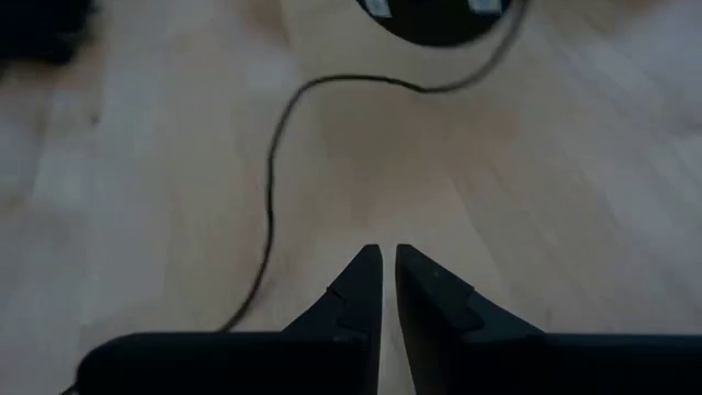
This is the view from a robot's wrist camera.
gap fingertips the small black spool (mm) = 136
